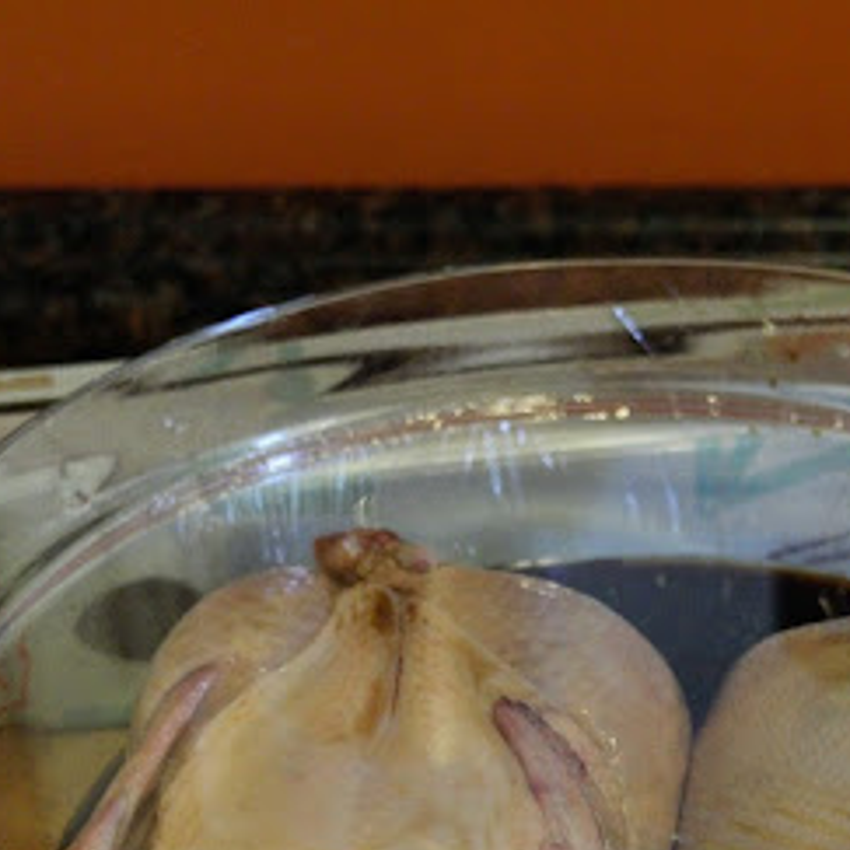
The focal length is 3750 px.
distance camera the raw cornish hen at (393, 795)
Use mm. 671 mm
